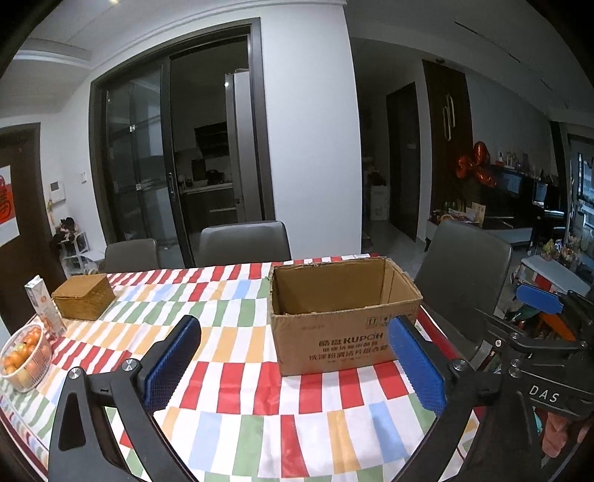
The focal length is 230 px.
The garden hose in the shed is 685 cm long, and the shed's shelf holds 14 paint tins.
Q1. Work out which of the checkered tablecloth seen at (230, 370) and the open-topped cardboard box seen at (334, 333) is closer to the camera.
A1. The open-topped cardboard box

Q2. Relative to the camera, is the spot at pixel (300, 161) farther off than the table seen at (241, 315)?
A2. Yes

Q3. I'm wondering how far the spot at pixel (300, 161) is from the spot at pixel (229, 179). Measure in mm.
A3. 2439 millimeters

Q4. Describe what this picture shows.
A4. A gripper with blue pads reaches over a dining table with a colourful checkered cloth, a cardboard box and a basket on it, in a home with dark chairs and a sliding glass door.

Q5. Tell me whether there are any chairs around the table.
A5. Yes, there are dark grey chairs around the table.

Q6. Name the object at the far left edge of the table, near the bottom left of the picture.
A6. A basket of orange, round items

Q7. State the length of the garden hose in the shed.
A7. The garden hose is 685 cm long.

